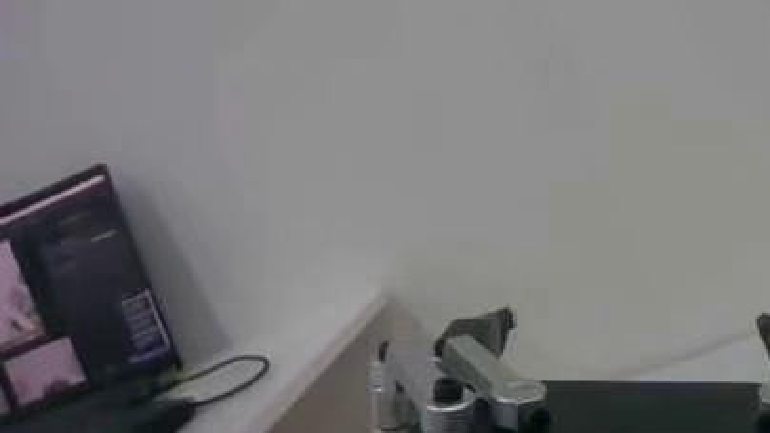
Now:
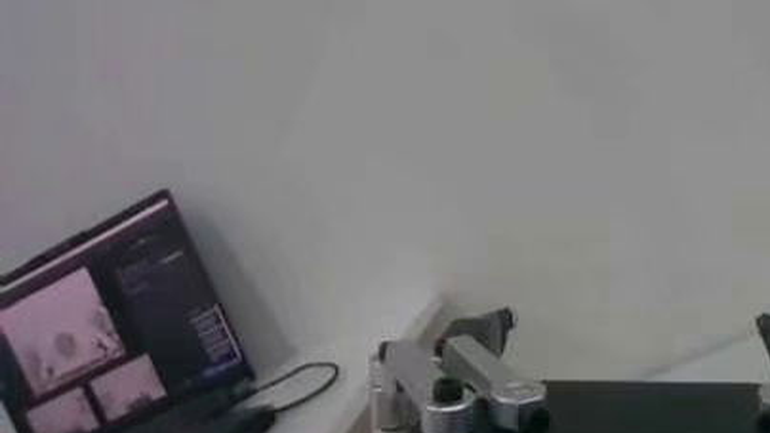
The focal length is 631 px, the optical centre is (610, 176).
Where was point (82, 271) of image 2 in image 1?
[5, 245]
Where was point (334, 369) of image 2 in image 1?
[264, 362]
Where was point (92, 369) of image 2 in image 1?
[6, 349]
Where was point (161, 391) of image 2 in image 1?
[79, 377]
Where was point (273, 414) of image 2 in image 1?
[193, 408]
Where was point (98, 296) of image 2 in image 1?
[19, 273]
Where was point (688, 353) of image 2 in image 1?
[635, 368]
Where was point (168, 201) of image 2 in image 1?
[104, 177]
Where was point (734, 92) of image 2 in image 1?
[697, 107]
